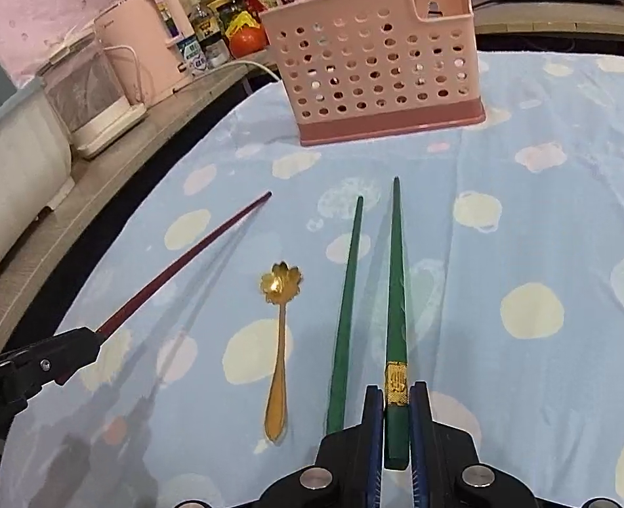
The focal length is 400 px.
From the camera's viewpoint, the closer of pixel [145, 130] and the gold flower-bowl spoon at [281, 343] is the gold flower-bowl spoon at [281, 343].
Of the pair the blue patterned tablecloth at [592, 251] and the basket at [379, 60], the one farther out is the basket.
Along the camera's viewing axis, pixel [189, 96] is 644 millimetres out.
